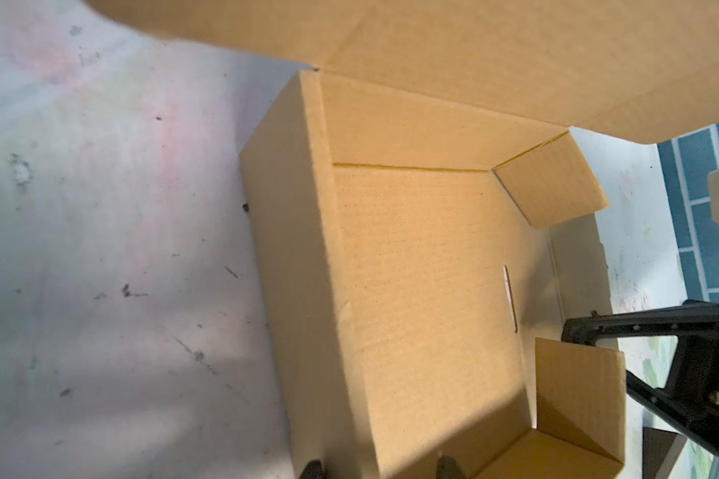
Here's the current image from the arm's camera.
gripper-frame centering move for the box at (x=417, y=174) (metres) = 0.02 to the right, 0.05 up
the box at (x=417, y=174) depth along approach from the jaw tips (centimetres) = 11
